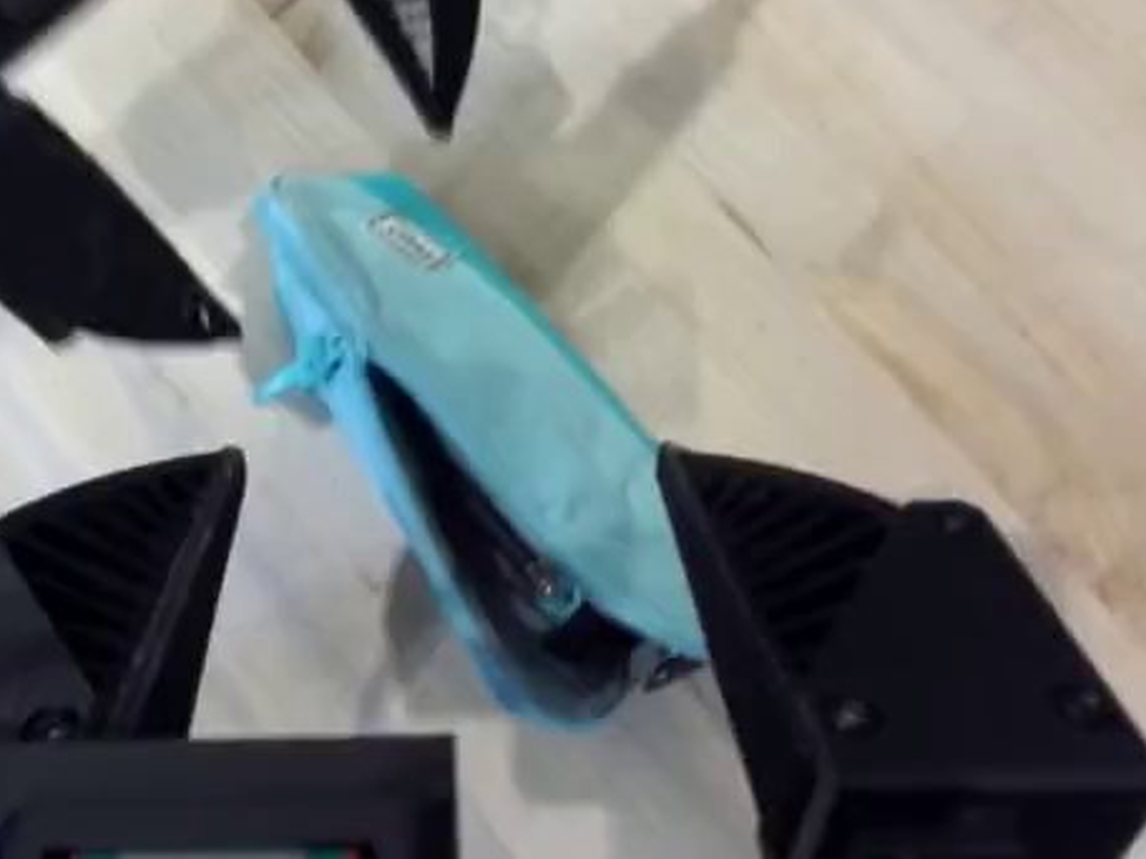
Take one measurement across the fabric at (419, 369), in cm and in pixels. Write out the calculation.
True size ≈ 19.6 cm
Endpoints: (274, 182), (611, 616)
Size in pixels = √((611 - 274)² + (616 - 182)²) = 549 px
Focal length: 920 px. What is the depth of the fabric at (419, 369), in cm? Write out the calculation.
Depth = focal length × true size / size in pixels = 920 × 19.6 / 549 = 32.8 cm
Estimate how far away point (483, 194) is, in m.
0.391
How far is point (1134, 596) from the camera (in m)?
0.325
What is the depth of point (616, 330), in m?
0.372
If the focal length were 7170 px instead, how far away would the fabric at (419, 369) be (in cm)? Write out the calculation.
Depth = focal length × true size / size in pixels = 7170 × 19.6 / 549 = 256.0 cm
